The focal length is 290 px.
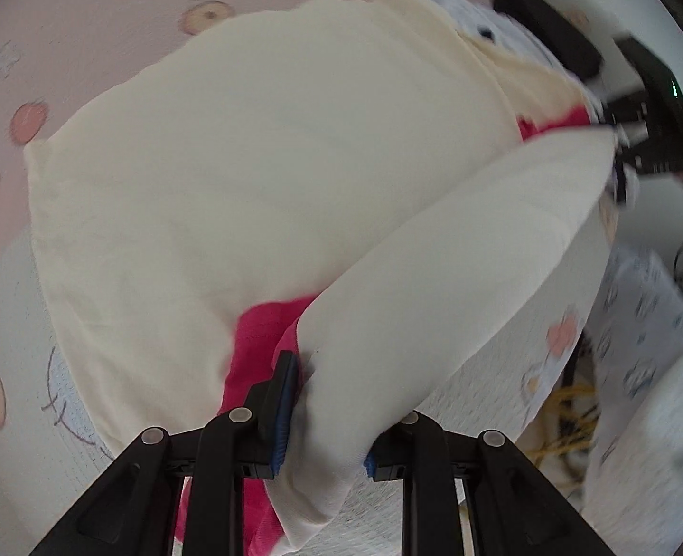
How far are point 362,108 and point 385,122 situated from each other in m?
0.02

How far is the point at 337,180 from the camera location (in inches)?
7.49

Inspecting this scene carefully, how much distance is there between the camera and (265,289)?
6.53 inches

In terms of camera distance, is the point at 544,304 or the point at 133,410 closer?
the point at 133,410

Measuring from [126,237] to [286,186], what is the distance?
120 millimetres

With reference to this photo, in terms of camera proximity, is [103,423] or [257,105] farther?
[257,105]

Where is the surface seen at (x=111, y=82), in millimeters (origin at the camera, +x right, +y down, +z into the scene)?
(-256, -223, 194)

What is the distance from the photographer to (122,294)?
151 millimetres

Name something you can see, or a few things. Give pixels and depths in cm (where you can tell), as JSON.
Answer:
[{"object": "garment", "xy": [257, 186], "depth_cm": 18.2}, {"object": "bedsheet", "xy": [67, 30]}]

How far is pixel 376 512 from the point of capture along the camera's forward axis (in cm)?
14.2

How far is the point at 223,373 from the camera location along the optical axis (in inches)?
5.90

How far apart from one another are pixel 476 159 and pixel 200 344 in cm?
24.7

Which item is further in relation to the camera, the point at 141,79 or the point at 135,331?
the point at 141,79

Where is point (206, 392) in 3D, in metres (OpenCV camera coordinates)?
(-0.077, 0.066, 0.146)

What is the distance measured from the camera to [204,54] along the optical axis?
22.4cm

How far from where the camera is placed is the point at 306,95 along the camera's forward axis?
211mm

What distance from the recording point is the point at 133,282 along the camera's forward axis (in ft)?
0.51

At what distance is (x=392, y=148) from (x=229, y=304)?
16.0 cm
